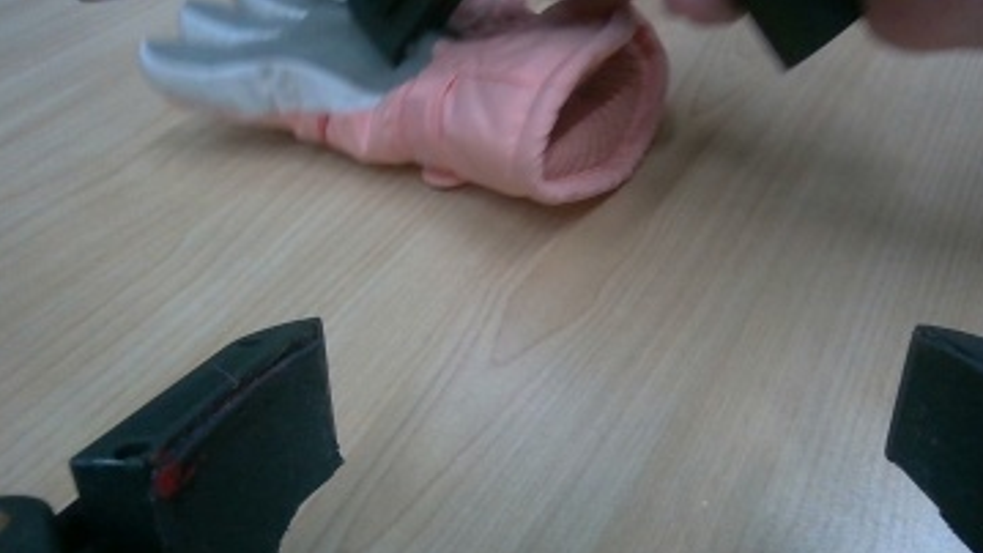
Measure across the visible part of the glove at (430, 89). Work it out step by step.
Real size ≈ 19.7 cm
Endpoints: (139, 60), (660, 112)
Apparent size = √((660 − 139)² + (112 − 60)²) = 524 px
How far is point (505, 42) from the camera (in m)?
0.184
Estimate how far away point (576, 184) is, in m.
0.186
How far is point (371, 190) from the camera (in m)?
0.215
